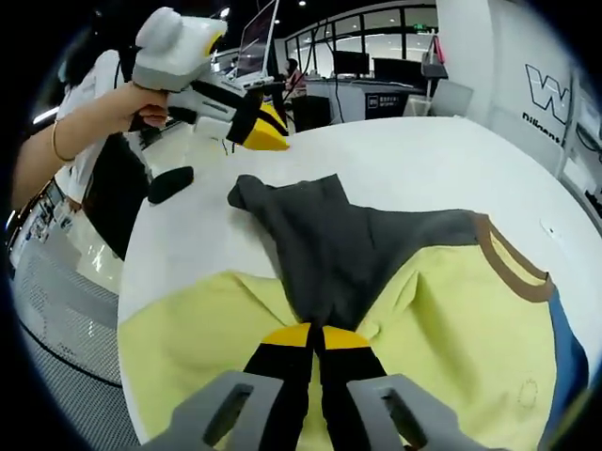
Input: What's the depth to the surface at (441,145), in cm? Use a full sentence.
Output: The camera is separated from the surface at (441,145) by 32.3cm.
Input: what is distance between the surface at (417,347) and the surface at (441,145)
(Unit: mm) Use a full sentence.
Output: The surface at (417,347) and the surface at (441,145) sit about 402mm from each other.
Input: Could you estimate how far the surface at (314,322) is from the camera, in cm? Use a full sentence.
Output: Looking through the camera, the surface at (314,322) is about 11.9cm away.
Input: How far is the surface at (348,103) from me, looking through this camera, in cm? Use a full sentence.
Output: From the lens, the surface at (348,103) is about 167.5cm away.
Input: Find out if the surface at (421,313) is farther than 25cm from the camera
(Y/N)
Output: N
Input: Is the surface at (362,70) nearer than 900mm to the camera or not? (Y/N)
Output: N
